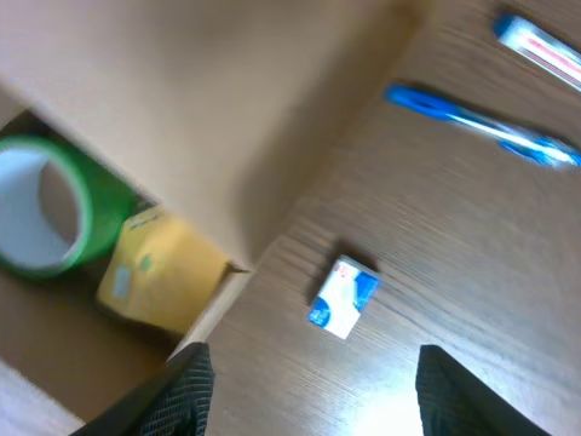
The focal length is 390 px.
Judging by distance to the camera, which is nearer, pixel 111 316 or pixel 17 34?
pixel 17 34

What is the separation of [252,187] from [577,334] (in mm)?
244

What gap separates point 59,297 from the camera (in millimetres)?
287

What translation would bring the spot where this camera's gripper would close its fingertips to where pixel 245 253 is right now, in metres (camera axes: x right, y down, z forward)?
(-0.027, -0.018, 0.091)

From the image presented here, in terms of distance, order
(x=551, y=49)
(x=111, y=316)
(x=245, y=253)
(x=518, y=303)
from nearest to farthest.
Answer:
(x=245, y=253)
(x=551, y=49)
(x=518, y=303)
(x=111, y=316)

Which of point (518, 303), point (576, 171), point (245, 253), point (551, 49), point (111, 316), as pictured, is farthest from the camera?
point (111, 316)

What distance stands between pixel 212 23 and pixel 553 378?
311 millimetres

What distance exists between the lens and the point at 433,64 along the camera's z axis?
243 millimetres

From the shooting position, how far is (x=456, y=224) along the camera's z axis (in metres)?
0.258

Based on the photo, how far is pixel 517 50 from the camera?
224mm

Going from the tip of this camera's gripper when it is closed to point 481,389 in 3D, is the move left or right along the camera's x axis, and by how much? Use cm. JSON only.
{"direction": "right", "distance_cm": 2.8}

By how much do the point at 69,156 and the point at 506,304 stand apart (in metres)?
0.305

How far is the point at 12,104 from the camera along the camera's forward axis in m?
0.270

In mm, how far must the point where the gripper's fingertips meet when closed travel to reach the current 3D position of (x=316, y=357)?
215

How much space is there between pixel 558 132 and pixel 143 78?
0.241m

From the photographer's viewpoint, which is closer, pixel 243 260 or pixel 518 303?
pixel 243 260

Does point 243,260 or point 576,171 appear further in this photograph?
point 576,171

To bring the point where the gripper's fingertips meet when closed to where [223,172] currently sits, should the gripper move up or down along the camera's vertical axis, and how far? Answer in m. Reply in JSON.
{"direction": "up", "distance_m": 0.055}

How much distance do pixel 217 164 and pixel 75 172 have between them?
12.4 centimetres

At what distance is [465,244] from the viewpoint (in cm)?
25.9

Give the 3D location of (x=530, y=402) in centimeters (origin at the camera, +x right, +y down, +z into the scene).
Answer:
(17.3, 13.3, 27.0)

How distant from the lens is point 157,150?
18.5 cm

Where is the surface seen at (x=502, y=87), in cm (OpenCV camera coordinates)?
(13.3, -8.2, 23.7)

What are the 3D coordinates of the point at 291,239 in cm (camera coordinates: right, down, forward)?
(0.1, 1.5, 28.4)

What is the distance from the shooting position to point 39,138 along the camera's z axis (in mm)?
268

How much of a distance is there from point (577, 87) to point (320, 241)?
0.613ft

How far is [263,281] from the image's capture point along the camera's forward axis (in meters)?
0.295
